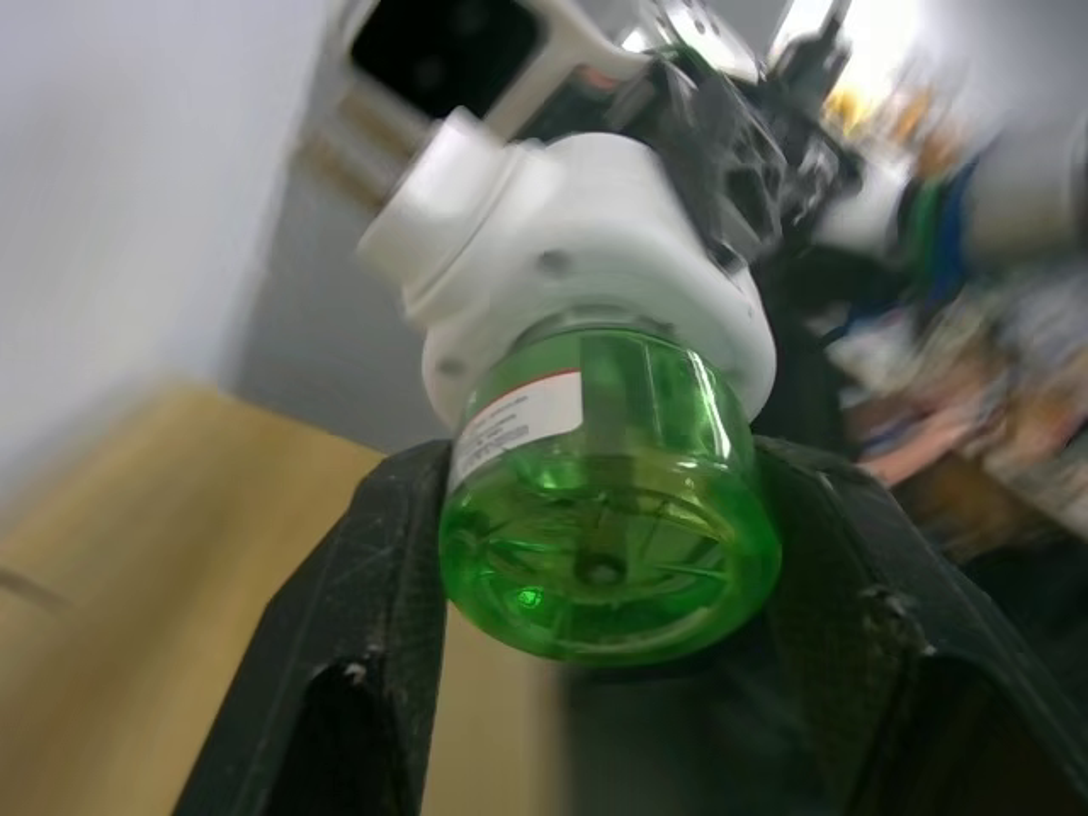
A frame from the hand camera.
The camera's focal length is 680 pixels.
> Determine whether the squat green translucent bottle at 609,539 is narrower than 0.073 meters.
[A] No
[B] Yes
B
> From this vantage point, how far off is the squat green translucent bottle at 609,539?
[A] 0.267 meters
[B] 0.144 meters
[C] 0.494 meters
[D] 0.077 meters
D
